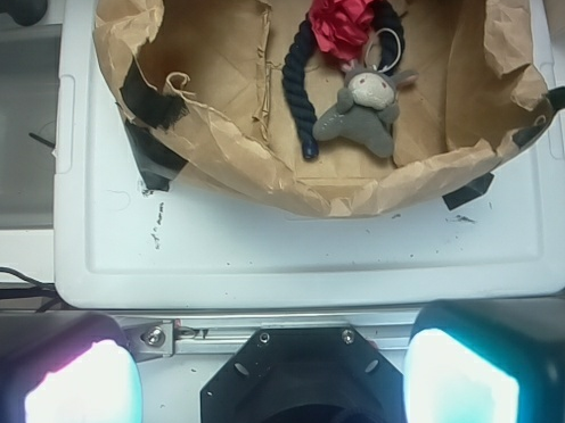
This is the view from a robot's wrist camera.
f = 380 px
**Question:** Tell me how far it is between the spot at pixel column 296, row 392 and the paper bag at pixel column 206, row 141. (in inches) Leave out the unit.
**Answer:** 6.3

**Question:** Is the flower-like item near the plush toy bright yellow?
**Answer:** No, the flower-like item is red, not yellow.

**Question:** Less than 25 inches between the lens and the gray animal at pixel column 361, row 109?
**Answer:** Yes

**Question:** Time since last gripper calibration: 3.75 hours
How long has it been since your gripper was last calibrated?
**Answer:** It has been 3.75 hours since my gripper was last calibrated.

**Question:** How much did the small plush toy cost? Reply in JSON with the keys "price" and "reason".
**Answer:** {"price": null, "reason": "The price can't be told from the photo."}

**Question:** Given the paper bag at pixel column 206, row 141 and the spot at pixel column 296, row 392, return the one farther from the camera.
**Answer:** spot at pixel column 296, row 392

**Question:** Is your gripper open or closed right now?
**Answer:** It's open.

